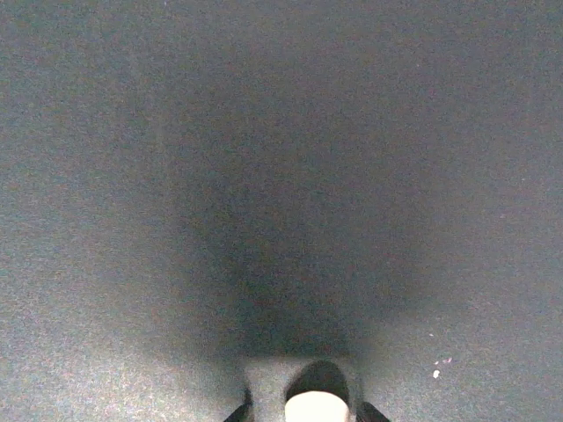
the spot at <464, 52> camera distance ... 10.0 centimetres.
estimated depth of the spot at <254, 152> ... 10.0 centimetres.
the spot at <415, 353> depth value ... 11.1 centimetres.
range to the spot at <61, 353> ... 10.4 centimetres.
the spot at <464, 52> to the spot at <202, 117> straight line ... 7.2 centimetres.
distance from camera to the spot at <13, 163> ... 9.7 centimetres.
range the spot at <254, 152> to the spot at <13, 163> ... 6.0 centimetres.
